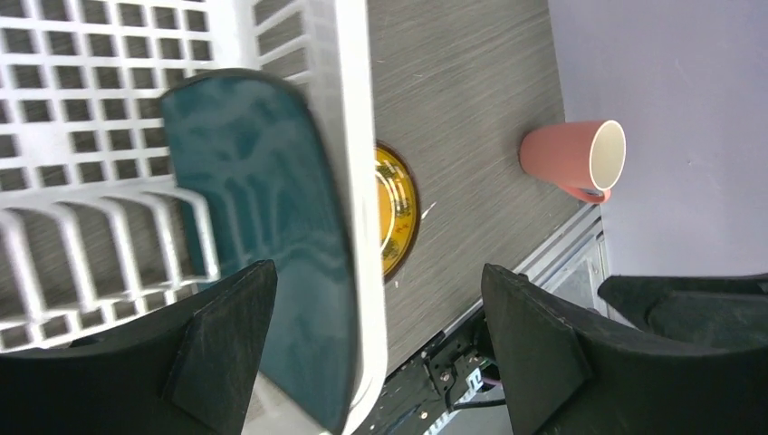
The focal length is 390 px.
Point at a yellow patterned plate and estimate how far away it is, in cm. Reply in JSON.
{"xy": [398, 204], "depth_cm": 39.6}
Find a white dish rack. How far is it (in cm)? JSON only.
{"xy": [97, 53], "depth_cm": 24.7}
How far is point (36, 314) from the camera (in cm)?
25.3
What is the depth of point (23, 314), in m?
0.25
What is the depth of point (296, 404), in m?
0.23
